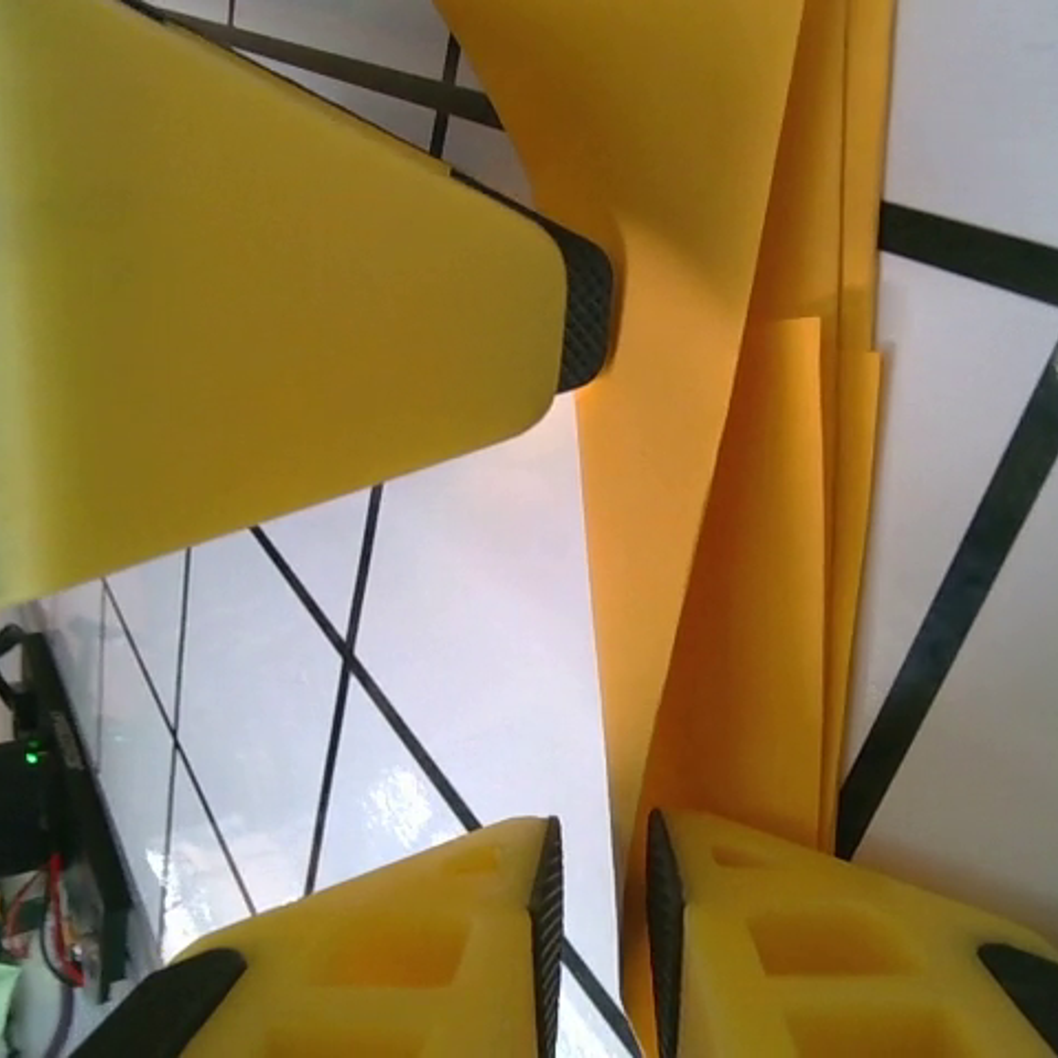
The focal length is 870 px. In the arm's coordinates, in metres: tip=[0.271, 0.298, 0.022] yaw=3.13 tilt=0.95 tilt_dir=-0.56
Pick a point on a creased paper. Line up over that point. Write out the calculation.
Creased paper: pixel (743, 441)
Where the gripper would land: (642, 847)
Error right in the image: about 0.013 m
Error up in the image: about 0.044 m
Image right, in the arm's axes = (cos(yaw), sin(yaw)) = (cos(3.13), sin(3.13)) = (-1.000, 0.012)
Image up, in the arm's axes = (-sin(yaw), cos(yaw)) = (-0.012, -1.000)
Move = error right * image right + error up * image up = 0.013 * (-1.000, 0.012) + 0.044 * (-0.012, -1.000) = (-0.014, -0.044) m
New position = tip + move = (0.271, 0.298) + (-0.014, -0.044) = (0.257, 0.254) m
Length of the move = sqrt((-0.014)^2 + (-0.044)^2) = 0.046 m
Lined up to begin with (within 0.02 m)? 0.046 >= 0.02, so no
